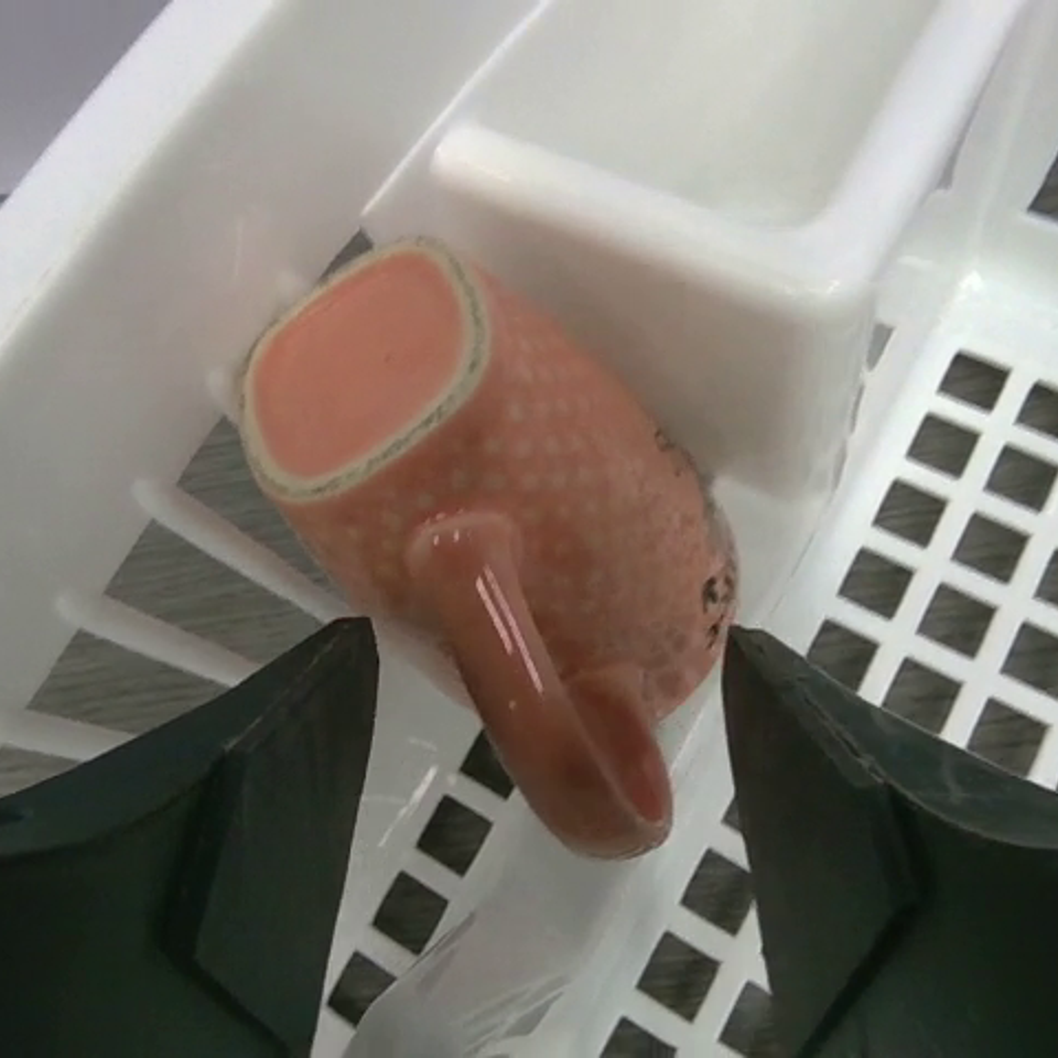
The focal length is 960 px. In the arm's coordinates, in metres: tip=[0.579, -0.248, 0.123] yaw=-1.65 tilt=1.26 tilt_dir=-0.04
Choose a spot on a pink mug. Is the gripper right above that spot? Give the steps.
Pink mug: pixel (474, 474)
Where the gripper would land: (541, 649)
Error right in the picture ~ -0.006 m
Error up in the picture ~ 0.019 m
Picture right, in the arm's axes = (cos(yaw), sin(yaw)) = (cos(-1.65), sin(-1.65)) = (-0.079, -0.997)
Picture up, in the arm's axes = (-sin(yaw), cos(yaw)) = (0.997, -0.079)
Move = error right * picture right + error up * picture up = -0.006 * (-0.079, -0.997) + 0.019 * (0.997, -0.079) = (0.019, 0.004) m
New position = tip + move = (0.579, -0.248) + (0.019, 0.004) = (0.598, -0.244) m
Length of the move = sqrt(0.019**2 + 0.004**2) = 0.019 m
Lined up (within 0.02 m)? 0.019 < 0.02, so yes
